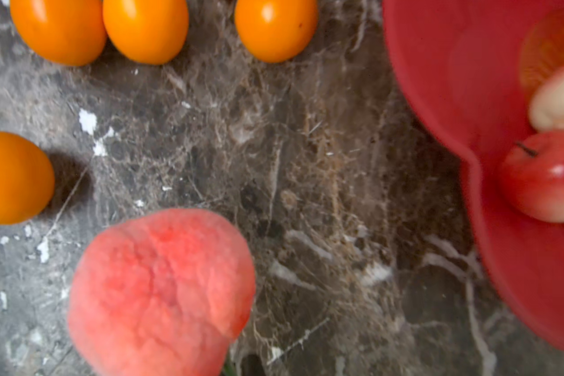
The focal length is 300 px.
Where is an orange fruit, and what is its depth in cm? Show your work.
Pixel: (146, 13)
Edges: (103, 13), (188, 13)
Size in pixels = 188 - 103 = 85 px
Physical size ≈ 3.1 cm
Distance = focal length · physical size / size in pixels = 300 · 3.1 / 85 = 10.9 cm
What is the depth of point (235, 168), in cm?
13.9
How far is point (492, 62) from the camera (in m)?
0.147
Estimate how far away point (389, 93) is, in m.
0.145
